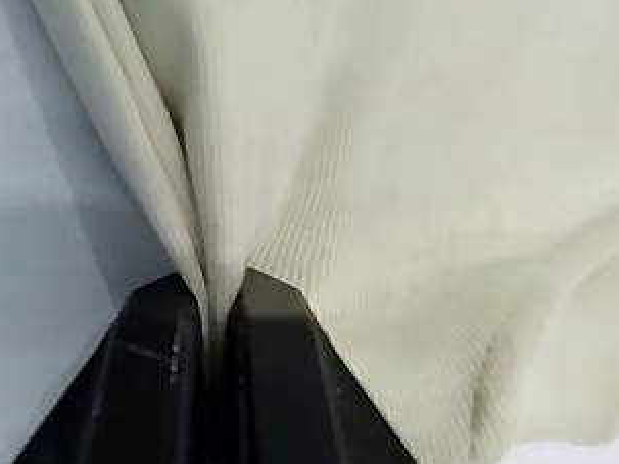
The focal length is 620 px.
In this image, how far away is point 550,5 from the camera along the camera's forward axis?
0.12 metres

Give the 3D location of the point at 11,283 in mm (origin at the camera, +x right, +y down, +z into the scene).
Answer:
(-41, 7, 80)

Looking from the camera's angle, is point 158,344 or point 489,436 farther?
point 489,436

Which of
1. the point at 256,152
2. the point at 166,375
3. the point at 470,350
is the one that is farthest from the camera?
the point at 470,350

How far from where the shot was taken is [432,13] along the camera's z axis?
3.98 inches

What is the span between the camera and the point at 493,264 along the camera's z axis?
0.12 metres

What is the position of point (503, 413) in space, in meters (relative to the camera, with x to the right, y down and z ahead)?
(0.034, 0.032, 0.116)

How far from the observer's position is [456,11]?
0.340 ft

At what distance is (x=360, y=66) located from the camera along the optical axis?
3.78 inches

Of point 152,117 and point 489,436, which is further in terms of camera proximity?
point 489,436

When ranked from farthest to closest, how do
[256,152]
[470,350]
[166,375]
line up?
[470,350]
[256,152]
[166,375]

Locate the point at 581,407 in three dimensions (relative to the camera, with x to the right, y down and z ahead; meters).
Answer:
(0.052, 0.034, 0.129)

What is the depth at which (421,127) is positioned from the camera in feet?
0.34

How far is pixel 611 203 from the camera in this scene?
0.13m

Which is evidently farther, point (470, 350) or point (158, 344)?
point (470, 350)

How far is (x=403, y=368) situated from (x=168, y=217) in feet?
0.17

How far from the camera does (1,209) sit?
7.8 centimetres

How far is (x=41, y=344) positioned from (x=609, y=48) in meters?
0.11

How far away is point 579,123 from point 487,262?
0.106 ft

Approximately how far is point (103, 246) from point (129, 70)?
2.6 cm

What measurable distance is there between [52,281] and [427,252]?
6.1 centimetres

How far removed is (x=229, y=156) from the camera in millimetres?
81
